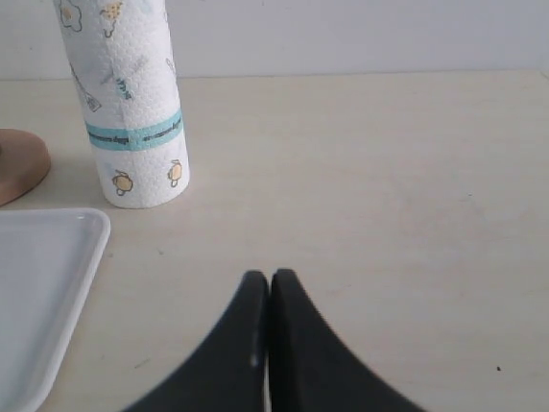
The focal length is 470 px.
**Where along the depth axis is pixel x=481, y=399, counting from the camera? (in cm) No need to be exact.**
29 cm

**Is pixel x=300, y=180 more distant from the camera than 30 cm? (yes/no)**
yes

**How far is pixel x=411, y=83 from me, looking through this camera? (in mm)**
624 mm

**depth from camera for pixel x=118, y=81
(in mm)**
356 mm

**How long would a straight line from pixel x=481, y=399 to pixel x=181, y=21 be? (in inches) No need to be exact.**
21 in

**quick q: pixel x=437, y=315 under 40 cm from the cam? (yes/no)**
yes

